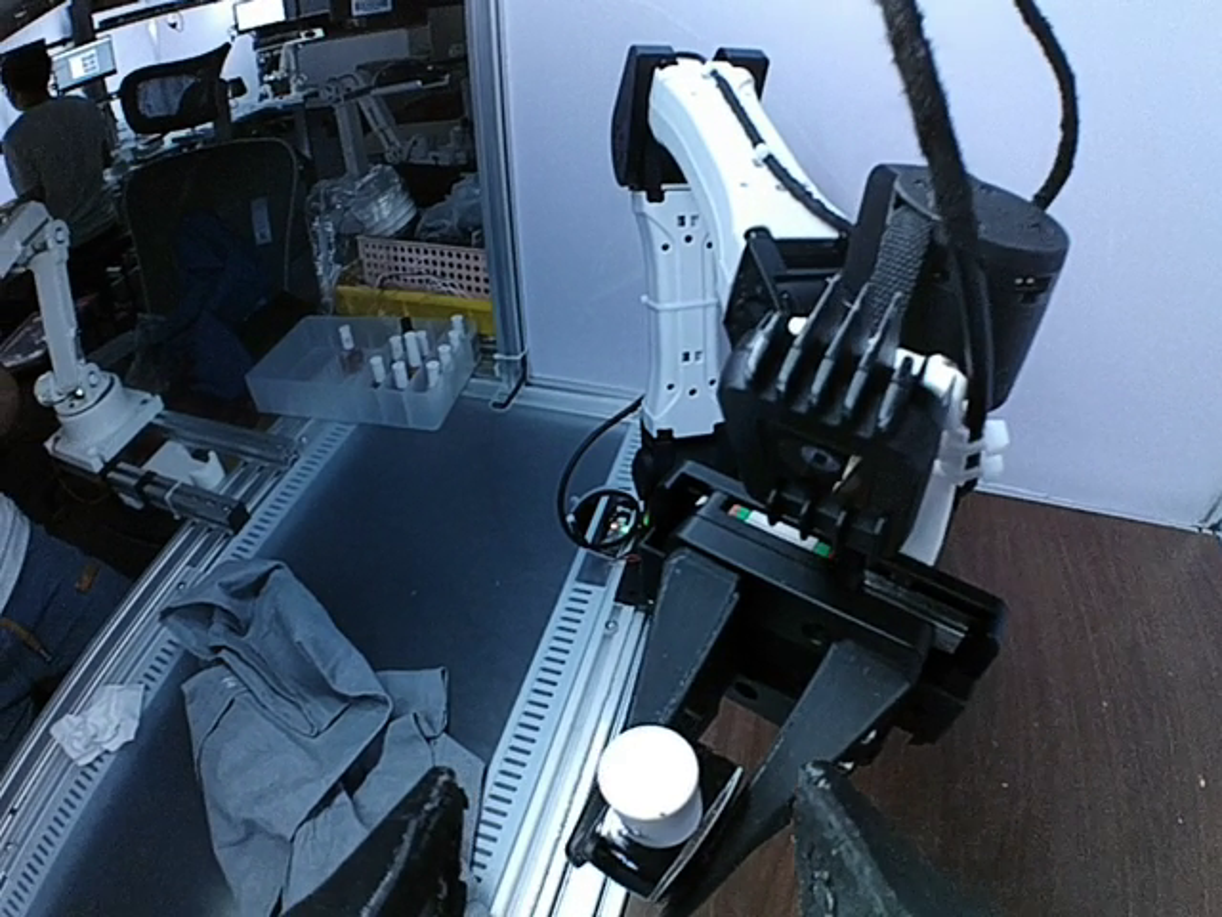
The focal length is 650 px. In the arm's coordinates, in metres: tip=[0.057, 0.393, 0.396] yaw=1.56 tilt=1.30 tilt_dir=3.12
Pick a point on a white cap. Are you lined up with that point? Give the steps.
White cap: at (646, 768)
Going straight down, the gripper lands at: (630, 801)
Error right in the image ≈ 0.003 m
Error up in the image ≈ 0.003 m
Image right, in the arm's axes = (cos(yaw), sin(yaw)) = (cos(1.56), sin(1.56)) = (0.011, 1.000)
Image up, in the arm's axes = (-sin(yaw), cos(yaw)) = (-1.000, 0.011)
Move = error right * image right + error up * image up = 0.003 * (0.011, 1.000) + 0.003 * (-1.000, 0.011) = (-0.003, 0.003) m
Target = tip + move = (0.057, 0.393) + (-0.003, 0.003) = (0.054, 0.396) m
Distance to move = sqrt((-0.003)^2 + 0.003^2) = 0.004 m
Lined up (within 0.02 m)? 0.004 < 0.02, so yes
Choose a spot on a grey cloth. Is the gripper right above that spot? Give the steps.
Grey cloth: at (312, 744)
Going straight down, the gripper lands at: (630, 801)
Error right in the image ≈ -0.232 m
Error up in the image ≈ 0.151 m
Image right, in the arm's axes = (cos(yaw), sin(yaw)) = (cos(1.56), sin(1.56)) = (0.011, 1.000)
Image up, in the arm's axes = (-sin(yaw), cos(yaw)) = (-1.000, 0.011)
Move = error right * image right + error up * image up = -0.232 * (0.011, 1.000) + 0.151 * (-1.000, 0.011) = (-0.154, -0.230) m
Target = tip + move = (0.057, 0.393) + (-0.154, -0.230) = (-0.097, 0.163) m
Distance to move = sqrt((-0.154)^2 + (-0.230)^2) = 0.277 m
Lined up (within 0.02 m)? 0.277 >= 0.02, so no
